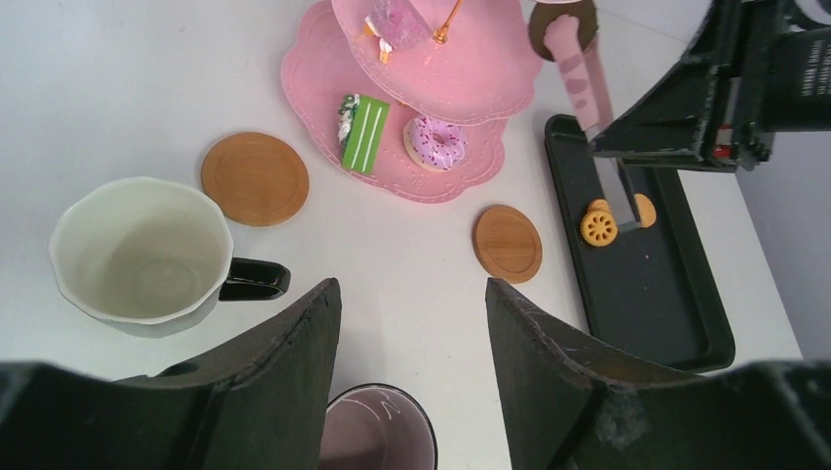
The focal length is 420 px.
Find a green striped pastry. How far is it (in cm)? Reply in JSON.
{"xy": [365, 112], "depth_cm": 39.3}
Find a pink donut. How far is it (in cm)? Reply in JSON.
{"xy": [434, 137], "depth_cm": 44.6}
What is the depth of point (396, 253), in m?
0.410
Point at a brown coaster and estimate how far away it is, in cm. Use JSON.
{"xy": [255, 175], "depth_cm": 37.3}
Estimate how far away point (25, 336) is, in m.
0.277
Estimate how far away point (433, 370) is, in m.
0.386
